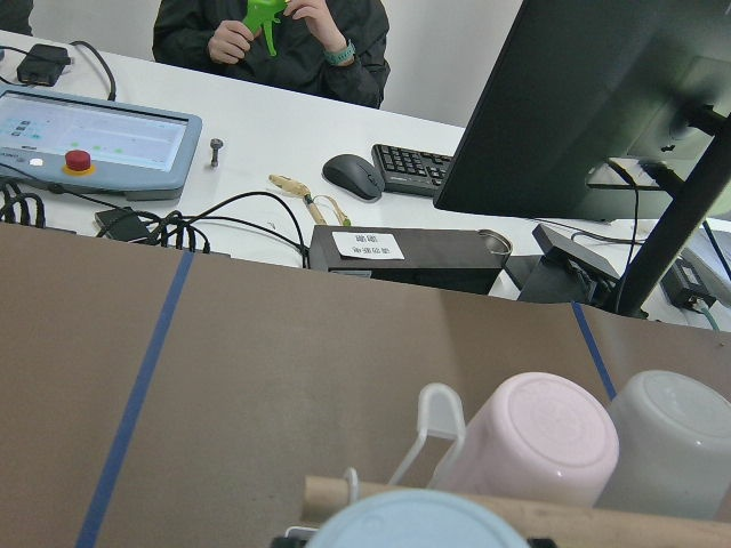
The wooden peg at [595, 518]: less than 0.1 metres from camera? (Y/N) N
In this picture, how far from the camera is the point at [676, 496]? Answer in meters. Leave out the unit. 0.24
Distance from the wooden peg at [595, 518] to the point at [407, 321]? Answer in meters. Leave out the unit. 0.32
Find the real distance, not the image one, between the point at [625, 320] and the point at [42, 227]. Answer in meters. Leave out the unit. 0.63
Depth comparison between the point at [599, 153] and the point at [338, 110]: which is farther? point at [338, 110]
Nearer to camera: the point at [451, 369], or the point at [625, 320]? point at [451, 369]
